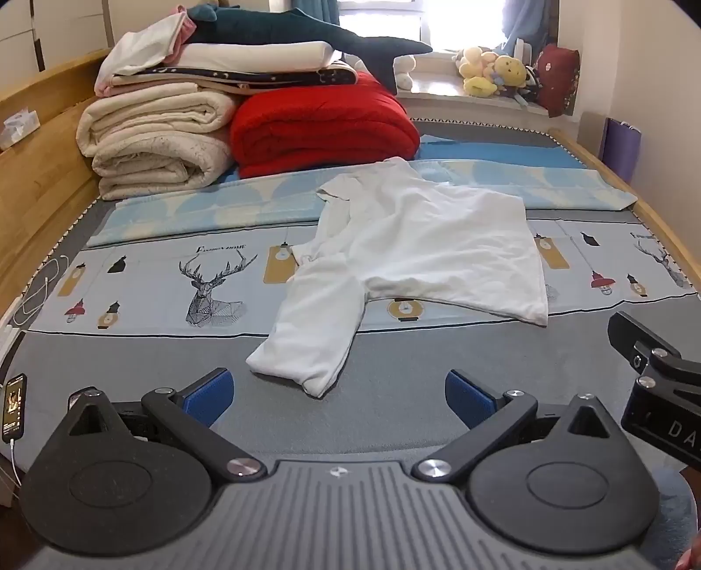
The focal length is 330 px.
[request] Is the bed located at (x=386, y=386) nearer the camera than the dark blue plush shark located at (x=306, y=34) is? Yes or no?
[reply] yes
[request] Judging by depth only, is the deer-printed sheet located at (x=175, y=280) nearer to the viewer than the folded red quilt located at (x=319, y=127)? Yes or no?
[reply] yes
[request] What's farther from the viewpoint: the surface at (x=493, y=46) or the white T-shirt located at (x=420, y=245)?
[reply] The surface at (x=493, y=46) is further away.
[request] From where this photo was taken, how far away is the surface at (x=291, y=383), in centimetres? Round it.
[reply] It's roughly 50 cm from the lens.
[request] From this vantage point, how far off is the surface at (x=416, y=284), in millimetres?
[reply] Estimated at 621 mm.
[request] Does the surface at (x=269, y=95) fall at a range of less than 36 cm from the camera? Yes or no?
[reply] no
